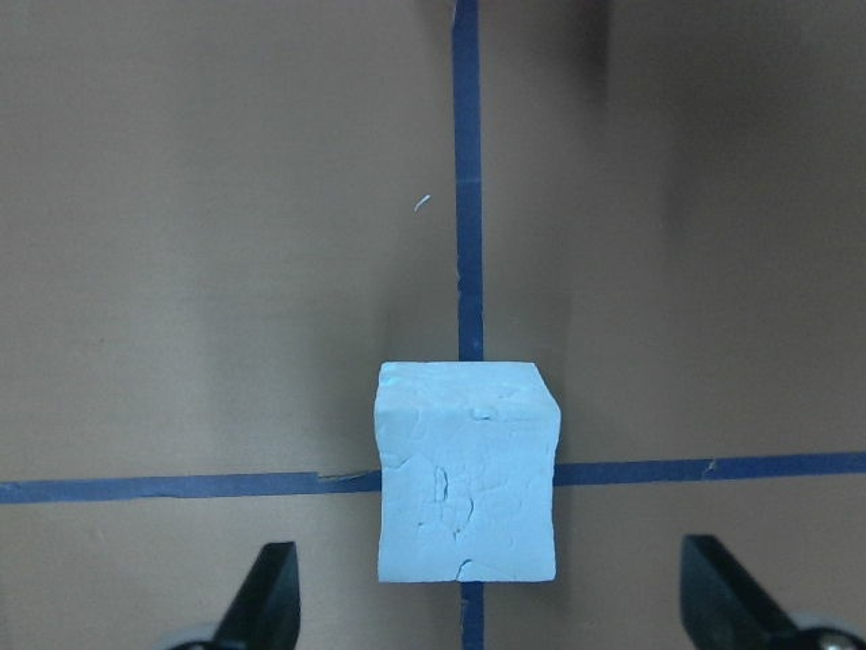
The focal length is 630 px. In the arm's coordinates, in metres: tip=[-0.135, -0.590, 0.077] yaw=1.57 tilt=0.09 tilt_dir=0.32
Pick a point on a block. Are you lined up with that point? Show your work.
Block: at (467, 429)
Where the gripper would land: (474, 493)
Error right in the image ≈ -0.002 m
Error up in the image ≈ 0.021 m
Image right, in the arm's axes = (cos(yaw), sin(yaw)) = (cos(1.57), sin(1.57)) = (0.001, 1.000)
Image up, in the arm's axes = (-sin(yaw), cos(yaw)) = (-1.000, 0.001)
Move = error right × image right + error up × image up = -0.002 × (0.001, 1.000) + 0.021 × (-1.000, 0.001) = (-0.021, -0.002) m
Goal = tip + move = (-0.135, -0.590) + (-0.021, -0.002) = (-0.156, -0.592) m
Length of the move = √((-0.021)² + (-0.002)²) = 0.021 m
Lined up (within 0.02 m)? 0.021 ≥ 0.02, so no
